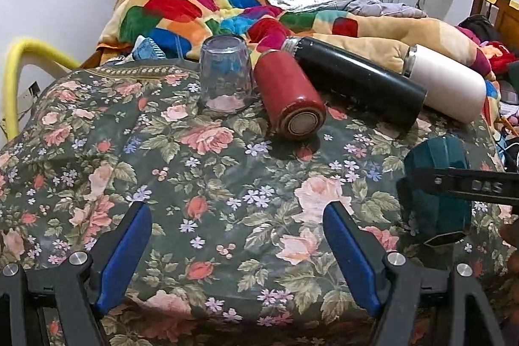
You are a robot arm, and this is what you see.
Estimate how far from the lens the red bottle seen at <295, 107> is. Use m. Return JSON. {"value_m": 0.25}
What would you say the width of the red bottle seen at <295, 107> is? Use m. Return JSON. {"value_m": 0.06}
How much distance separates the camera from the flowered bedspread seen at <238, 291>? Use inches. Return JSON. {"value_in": 7}
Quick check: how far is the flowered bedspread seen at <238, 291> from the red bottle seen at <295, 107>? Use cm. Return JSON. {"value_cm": 17}
